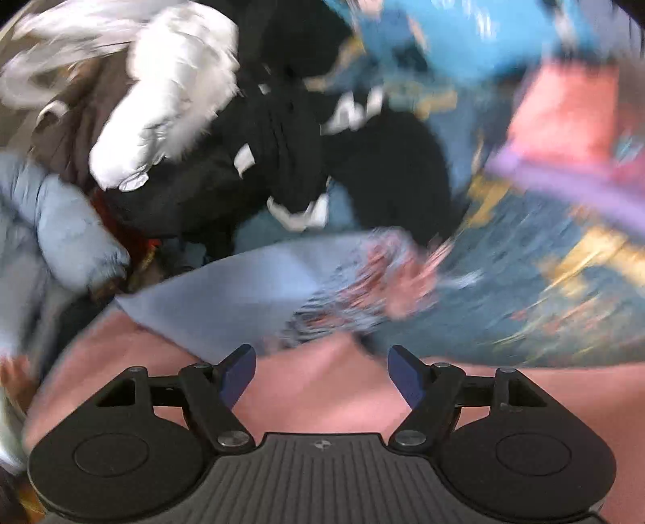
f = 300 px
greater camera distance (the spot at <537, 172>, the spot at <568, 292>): The spot at <537, 172>
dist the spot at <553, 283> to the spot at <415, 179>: 19 cm
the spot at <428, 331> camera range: 23 cm
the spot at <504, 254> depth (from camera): 22 cm
